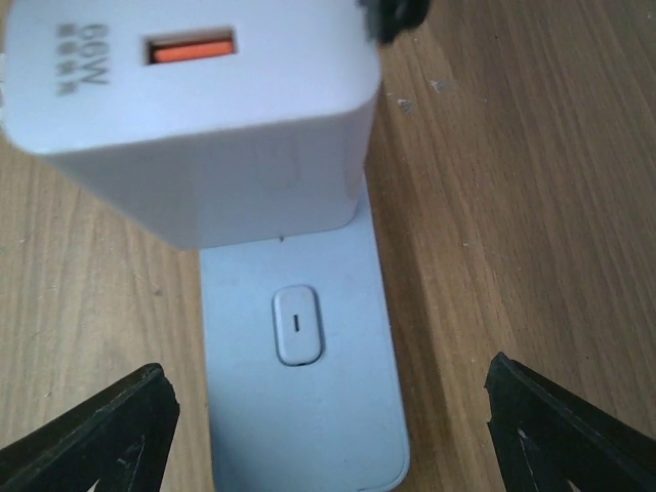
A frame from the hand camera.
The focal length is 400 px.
Query: To be at the switch button, must the white plug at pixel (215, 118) go farther from the camera or closer to it? Format: JSON
Result: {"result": "farther"}
Query: To get the white plug onto the switch button, is the required image direction down or up? Format: JSON
Result: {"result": "down"}
Query: For grasp planning: is the width of the switch button less than 2.5 centimetres? Format: JSON
Result: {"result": true}
Query: For horizontal centring in the photo, must the white plug travel left or right? Format: JSON
Result: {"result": "right"}
